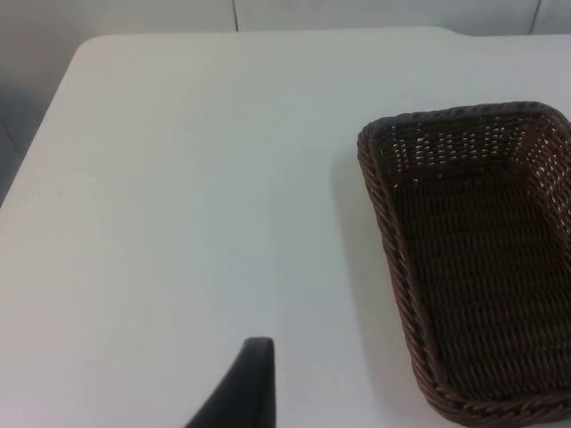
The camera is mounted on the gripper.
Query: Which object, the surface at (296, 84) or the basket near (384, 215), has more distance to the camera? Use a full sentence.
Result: In this photo, of the surface at (296, 84) and the basket near (384, 215), the more distant one is the surface at (296, 84).
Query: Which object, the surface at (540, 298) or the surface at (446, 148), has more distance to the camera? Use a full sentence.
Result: In this photo, of the surface at (540, 298) and the surface at (446, 148), the more distant one is the surface at (446, 148).
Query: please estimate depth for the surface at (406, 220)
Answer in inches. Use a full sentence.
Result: The distance between the camera and the surface at (406, 220) comes out to 19.9 inches.
